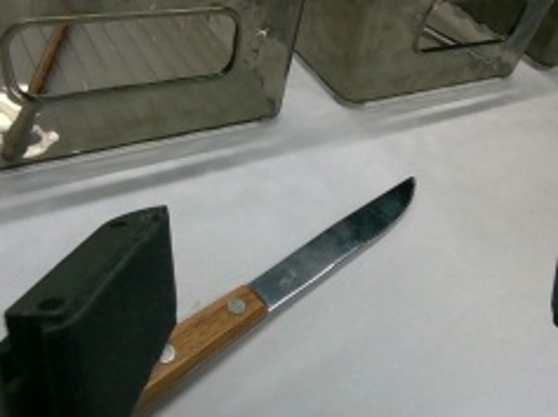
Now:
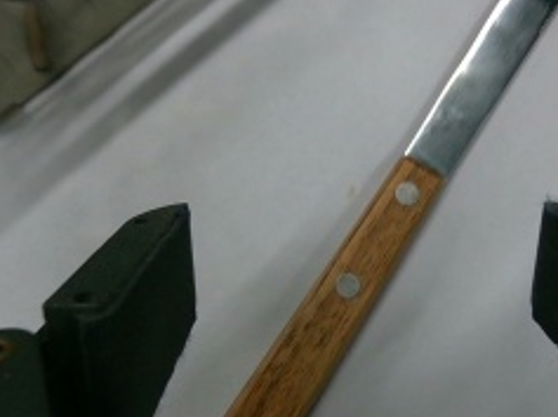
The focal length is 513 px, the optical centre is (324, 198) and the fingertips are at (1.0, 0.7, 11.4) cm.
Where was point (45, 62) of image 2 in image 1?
[12, 153]
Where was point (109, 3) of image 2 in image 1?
[79, 136]
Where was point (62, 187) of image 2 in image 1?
out of view
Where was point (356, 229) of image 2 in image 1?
[189, 319]
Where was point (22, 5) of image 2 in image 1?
[22, 106]
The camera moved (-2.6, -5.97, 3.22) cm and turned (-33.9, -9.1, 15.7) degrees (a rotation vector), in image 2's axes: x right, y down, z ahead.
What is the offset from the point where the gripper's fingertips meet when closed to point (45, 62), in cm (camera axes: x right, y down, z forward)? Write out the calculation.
Match in image 1: (12, 153)
Lens distortion: small
Corrected for the turn = (12, 153) rotated by (33.9, 9.1, -15.7) degrees = (22, -91)
Disparity in y = -91 - 62 = -153 px
Pixels from centre = -91 - 198 = -289 px
Depth = (focal length * move down - pixels from centre * move ahead) / disparity = (513 * (-5.97) - (-289) * 3.22) / (-153) = (-3062.61 - (-930.58)) / (-153) = -2132.03 / (-153) = 13.9 cm
Right of the camera = (x - centre x) * depth / focal length = (45 - 324) * 13.9 / 513 = -7.6 cm
Down from the camera = (y - centre y) * depth / focal length = (62 - 198) * 13.9 / 513 = -3.7 cm
From the fingertips = (right, down, depth) - fingertips = (-7.6, -3.7, 13.9) - (1.0, 0.7, 11.4) = (-8.6, -4.4, 2.5) cm
Would the fingertips close on that exact spot? no
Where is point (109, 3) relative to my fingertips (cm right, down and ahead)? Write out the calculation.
Match in image 1: (79, 136)
Lens distortion: small
Corrected for the turn = (79, 136) rotated by (33.9, 9.1, -15.7) degrees = (73, -138)
Disparity in y = -138 - 3 = -141 px
Pixels from centre = -138 - 198 = -336 px
Depth = (focal length * move down - pixels from centre * move ahead) / disparity = (513 * (-5.97) - (-336) * 3.22) / (-141) = (-3062.61 - (-1081.92)) / (-141) = -1980.69 / (-141) = 14.0 cm
Right of the camera = (x - centre x) * depth / focal length = (109 - 324) * 14.0 / 513 = -5.9 cm
Down from the camera = (y - centre y) * depth / focal length = (3 - 198) * 14.0 / 513 = -5.3 cm
From the fingertips = (right, down, depth) - fingertips = (-5.9, -5.3, 14.0) - (1.0, 0.7, 11.4) = (-6.9, -6.0, 2.6) cm
Would the fingertips close on that exact spot? no
